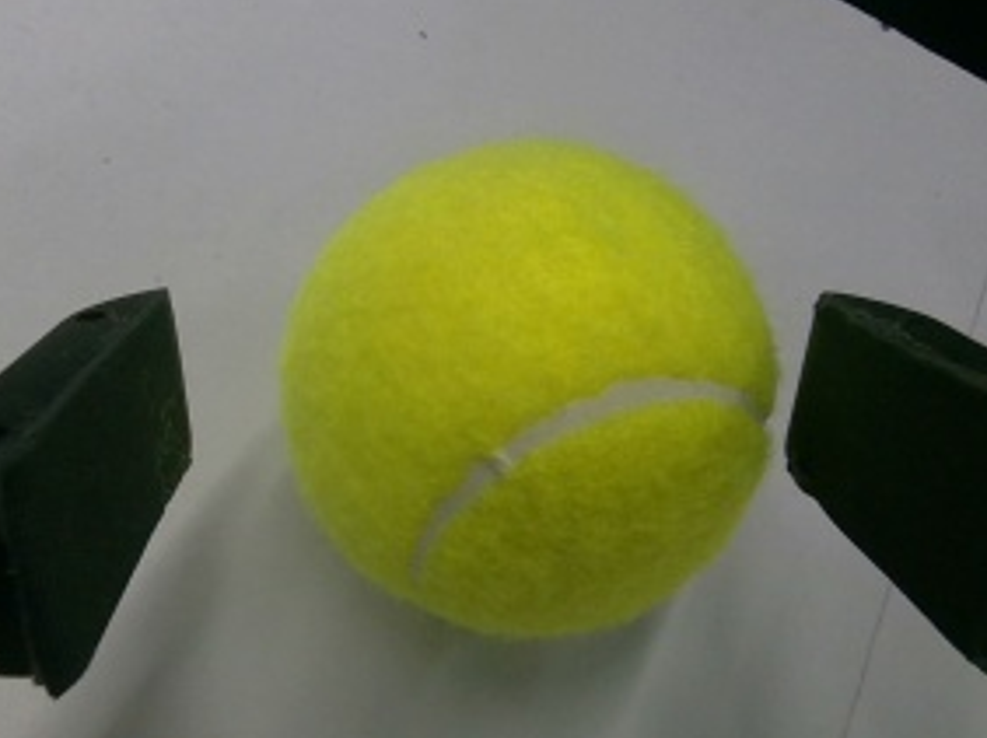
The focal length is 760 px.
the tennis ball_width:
5.9 centimetres.
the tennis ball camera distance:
7.7 centimetres.
